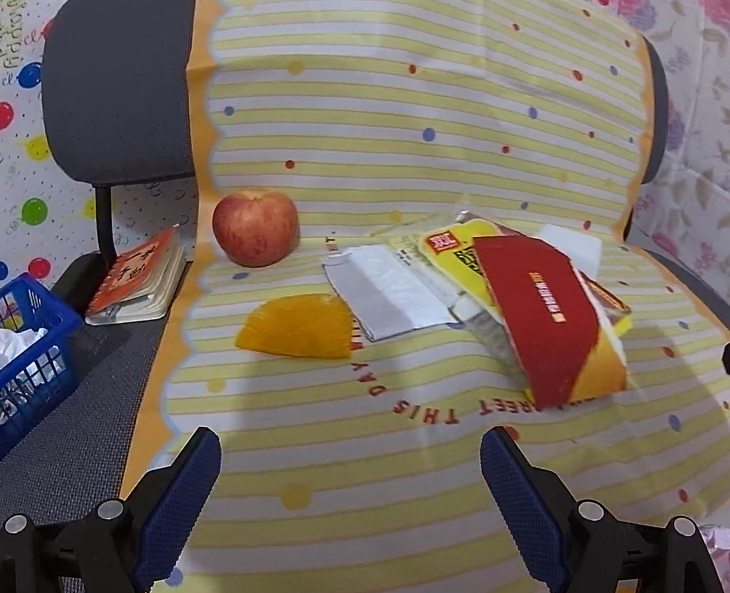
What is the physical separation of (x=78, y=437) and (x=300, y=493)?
14.4cm

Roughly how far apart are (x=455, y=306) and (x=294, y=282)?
130mm

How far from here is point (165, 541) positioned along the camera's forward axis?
0.061 m

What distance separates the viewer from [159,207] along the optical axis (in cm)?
47.6

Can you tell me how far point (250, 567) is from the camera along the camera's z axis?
124mm

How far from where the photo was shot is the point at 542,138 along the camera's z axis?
37.7 cm

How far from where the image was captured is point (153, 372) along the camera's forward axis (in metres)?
0.217

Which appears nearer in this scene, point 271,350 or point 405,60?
point 271,350

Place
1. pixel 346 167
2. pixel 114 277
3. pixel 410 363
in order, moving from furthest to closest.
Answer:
pixel 346 167 > pixel 114 277 > pixel 410 363

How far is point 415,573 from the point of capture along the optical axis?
12.4 centimetres

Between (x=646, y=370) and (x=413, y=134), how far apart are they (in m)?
0.303

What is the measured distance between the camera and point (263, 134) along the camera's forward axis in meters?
0.324

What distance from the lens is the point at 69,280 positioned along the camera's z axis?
26.0 centimetres

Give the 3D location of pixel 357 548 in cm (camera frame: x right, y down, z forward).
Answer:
(-0.2, 10.8, 13.4)

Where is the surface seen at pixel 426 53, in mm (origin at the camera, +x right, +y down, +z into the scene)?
(62, -240, 307)

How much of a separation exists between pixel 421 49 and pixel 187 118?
0.763ft

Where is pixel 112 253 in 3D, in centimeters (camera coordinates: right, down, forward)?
(-28.6, -5.6, 35.4)

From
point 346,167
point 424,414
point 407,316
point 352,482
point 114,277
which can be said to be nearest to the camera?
point 352,482

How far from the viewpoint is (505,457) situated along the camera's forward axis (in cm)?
9.2

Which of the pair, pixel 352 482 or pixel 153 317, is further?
pixel 153 317

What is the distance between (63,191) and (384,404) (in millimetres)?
526

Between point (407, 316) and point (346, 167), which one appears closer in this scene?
point (407, 316)

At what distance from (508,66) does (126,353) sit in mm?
454
